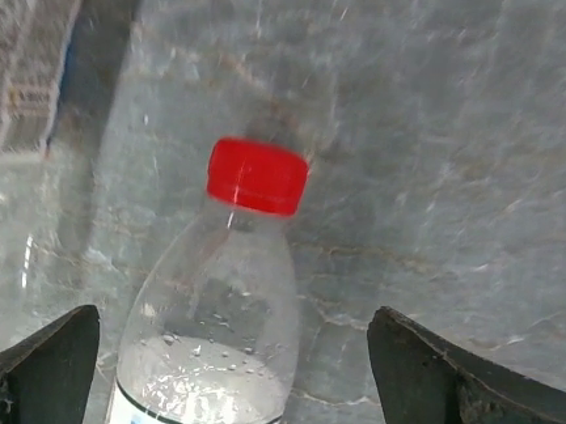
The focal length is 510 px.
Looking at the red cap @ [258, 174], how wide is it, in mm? 21 mm
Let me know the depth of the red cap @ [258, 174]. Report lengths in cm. 15.6 cm
